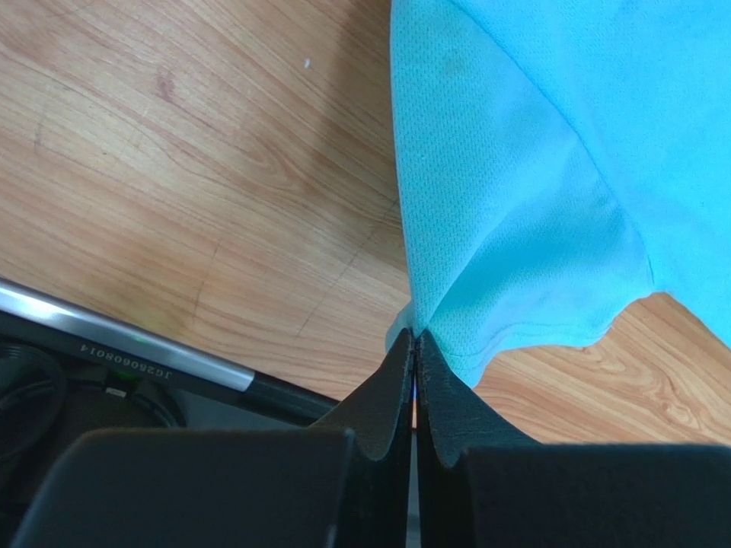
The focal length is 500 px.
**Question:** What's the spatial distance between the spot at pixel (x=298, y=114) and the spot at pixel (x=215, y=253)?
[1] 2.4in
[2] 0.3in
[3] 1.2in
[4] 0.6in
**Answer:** 1

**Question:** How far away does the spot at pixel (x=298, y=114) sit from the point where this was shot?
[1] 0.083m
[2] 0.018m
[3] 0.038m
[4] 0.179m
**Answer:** 4

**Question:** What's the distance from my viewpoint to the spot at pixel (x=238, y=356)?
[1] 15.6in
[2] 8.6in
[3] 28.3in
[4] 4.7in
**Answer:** 2

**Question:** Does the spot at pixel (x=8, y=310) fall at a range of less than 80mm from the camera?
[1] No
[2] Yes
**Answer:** 1

